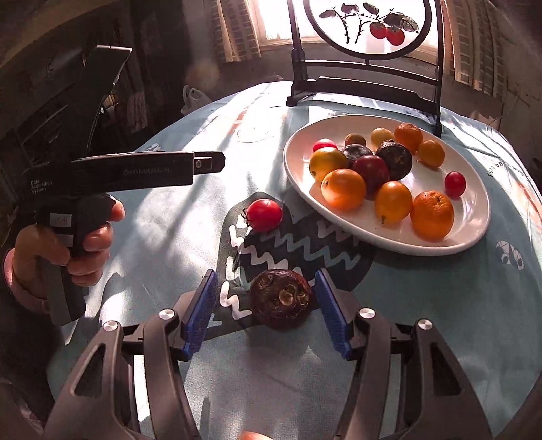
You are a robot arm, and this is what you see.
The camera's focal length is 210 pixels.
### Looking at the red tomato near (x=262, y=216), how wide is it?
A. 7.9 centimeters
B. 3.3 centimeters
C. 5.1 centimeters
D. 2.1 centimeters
B. 3.3 centimeters

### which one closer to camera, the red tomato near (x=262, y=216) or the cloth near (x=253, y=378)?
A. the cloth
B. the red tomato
A. the cloth

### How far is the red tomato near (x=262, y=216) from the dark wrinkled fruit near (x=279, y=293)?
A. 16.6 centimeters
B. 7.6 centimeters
B. 7.6 centimeters

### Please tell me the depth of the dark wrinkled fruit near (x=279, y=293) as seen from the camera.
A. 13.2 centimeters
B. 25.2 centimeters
A. 13.2 centimeters

